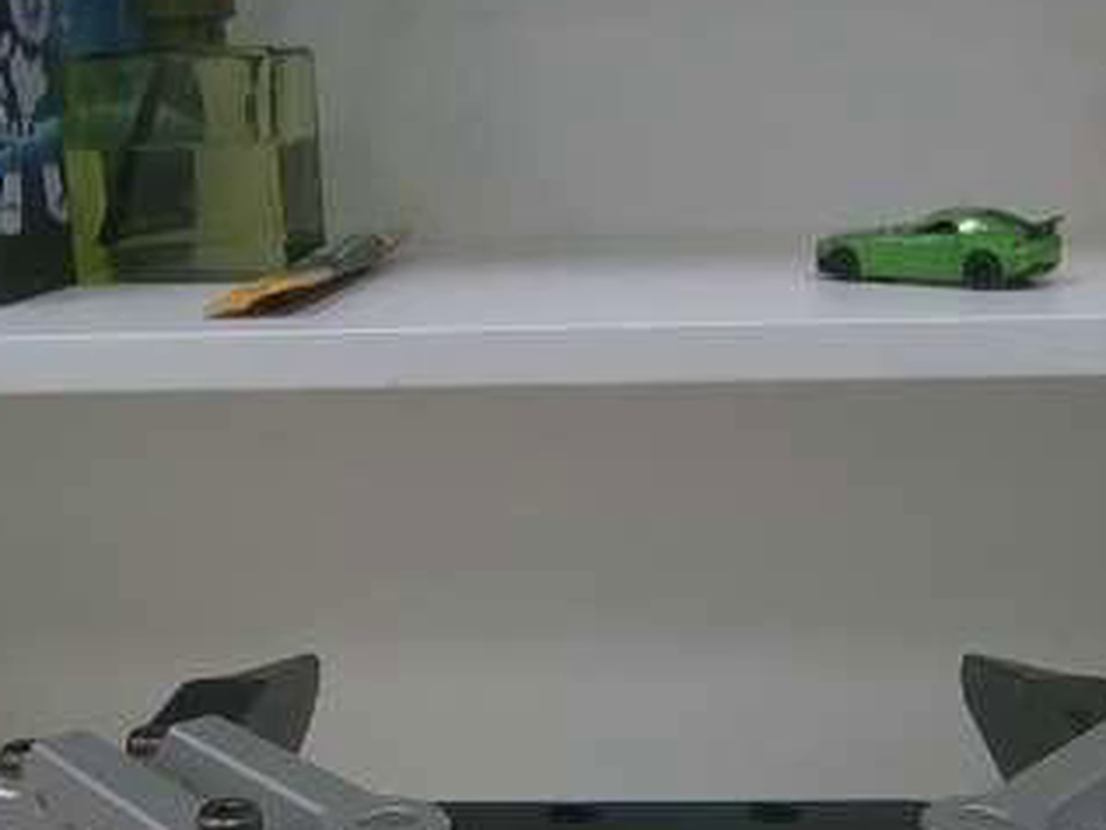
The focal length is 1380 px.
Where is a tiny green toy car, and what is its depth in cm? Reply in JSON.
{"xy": [967, 243], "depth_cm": 44.7}
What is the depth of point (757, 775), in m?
0.69
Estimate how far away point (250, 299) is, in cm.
44.6
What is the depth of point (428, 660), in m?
0.70
